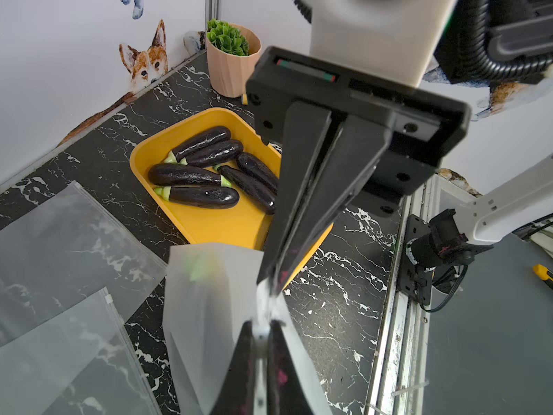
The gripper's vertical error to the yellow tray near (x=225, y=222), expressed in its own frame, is 0.153 m down.
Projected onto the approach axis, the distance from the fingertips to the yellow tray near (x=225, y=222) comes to 0.329 m.
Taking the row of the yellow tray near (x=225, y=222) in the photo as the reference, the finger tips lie below it.
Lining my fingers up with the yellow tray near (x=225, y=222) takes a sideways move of 0.072 m to the left.
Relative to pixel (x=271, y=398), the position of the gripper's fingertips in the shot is higher.
